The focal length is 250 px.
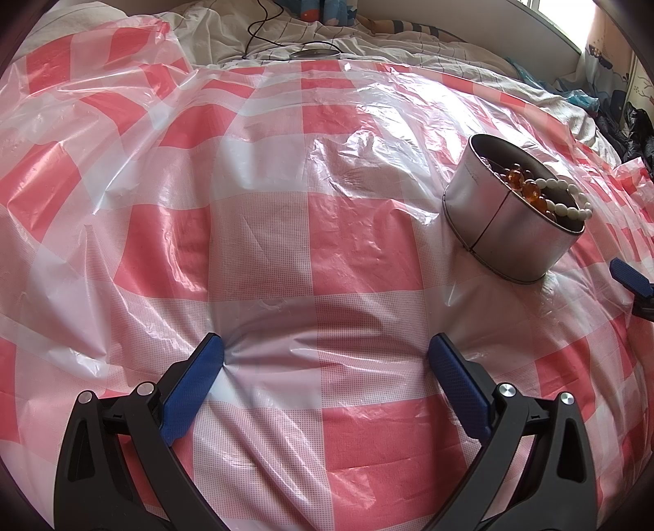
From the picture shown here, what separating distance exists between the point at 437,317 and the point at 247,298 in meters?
0.086

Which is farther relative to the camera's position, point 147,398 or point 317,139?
point 317,139

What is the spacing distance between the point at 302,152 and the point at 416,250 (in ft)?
0.300

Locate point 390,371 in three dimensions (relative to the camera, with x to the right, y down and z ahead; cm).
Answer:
(2.7, 4.3, 9.4)

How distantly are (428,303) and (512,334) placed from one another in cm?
5.2

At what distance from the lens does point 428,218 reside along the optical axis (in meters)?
0.131

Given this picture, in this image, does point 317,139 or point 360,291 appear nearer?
point 360,291

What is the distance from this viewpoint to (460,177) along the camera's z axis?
124 mm

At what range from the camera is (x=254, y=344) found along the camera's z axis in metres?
0.096

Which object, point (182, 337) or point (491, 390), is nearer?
point (491, 390)

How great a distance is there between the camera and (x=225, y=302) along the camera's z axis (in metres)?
0.106

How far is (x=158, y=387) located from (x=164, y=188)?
11.4cm

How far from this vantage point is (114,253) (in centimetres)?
10.2

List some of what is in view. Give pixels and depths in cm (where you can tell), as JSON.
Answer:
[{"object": "round metal tin", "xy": [507, 229], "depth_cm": 10.6}, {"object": "white bead string", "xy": [568, 200]}]

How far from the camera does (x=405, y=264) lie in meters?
0.117

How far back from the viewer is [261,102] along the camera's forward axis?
19.6 cm

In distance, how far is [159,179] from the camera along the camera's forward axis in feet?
0.420

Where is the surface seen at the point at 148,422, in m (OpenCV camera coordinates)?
(-0.055, 0.049, 0.053)
